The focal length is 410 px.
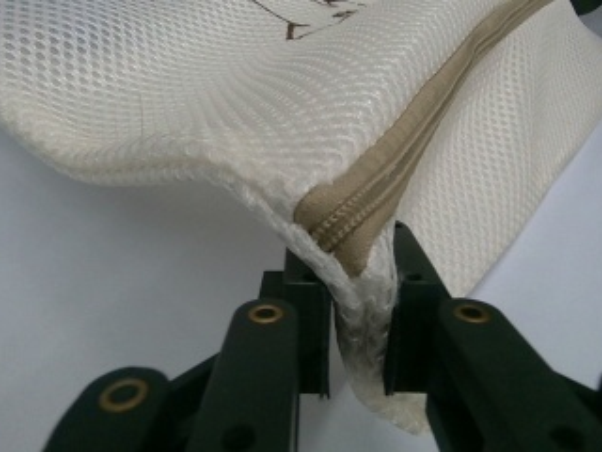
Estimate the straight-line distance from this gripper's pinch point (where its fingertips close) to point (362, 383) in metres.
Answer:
0.04

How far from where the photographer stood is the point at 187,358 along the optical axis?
11.8 centimetres

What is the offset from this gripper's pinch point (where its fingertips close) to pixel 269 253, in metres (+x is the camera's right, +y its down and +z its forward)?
(-0.020, 0.001, 0.020)

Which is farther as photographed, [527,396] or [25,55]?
[25,55]

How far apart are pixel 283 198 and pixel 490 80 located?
0.438ft

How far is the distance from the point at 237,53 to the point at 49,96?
0.267 feet

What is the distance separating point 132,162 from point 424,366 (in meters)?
0.07

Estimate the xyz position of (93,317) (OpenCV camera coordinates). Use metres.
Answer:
(-0.061, 0.027, 0.119)

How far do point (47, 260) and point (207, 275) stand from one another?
0.05 m

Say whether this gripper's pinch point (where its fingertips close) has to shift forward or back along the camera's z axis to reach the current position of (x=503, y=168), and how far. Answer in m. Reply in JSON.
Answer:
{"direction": "forward", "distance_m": 0.047}

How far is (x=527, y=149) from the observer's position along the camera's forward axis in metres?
0.17

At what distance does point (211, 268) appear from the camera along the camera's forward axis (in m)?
0.14

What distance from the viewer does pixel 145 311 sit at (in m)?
0.12

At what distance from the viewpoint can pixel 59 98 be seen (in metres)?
0.11

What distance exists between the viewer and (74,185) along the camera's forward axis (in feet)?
0.46

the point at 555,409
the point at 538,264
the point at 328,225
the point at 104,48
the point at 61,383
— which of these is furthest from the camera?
the point at 538,264

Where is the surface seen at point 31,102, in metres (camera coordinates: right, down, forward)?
(-0.070, -0.032, 0.106)

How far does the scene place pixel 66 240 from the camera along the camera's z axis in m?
0.13

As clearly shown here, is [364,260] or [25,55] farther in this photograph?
[25,55]

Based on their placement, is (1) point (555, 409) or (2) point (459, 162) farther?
(2) point (459, 162)

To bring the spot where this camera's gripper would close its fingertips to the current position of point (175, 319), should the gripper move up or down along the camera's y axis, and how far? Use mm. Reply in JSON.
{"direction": "down", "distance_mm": 21}

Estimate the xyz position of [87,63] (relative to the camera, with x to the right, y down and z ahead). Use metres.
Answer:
(-0.066, -0.050, 0.126)

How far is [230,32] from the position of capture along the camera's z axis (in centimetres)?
17.6

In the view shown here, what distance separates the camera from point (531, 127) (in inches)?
6.92

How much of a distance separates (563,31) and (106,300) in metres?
0.25

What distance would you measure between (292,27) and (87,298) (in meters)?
0.15

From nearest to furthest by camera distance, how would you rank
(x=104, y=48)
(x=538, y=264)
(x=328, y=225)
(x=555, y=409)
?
(x=555, y=409)
(x=328, y=225)
(x=104, y=48)
(x=538, y=264)
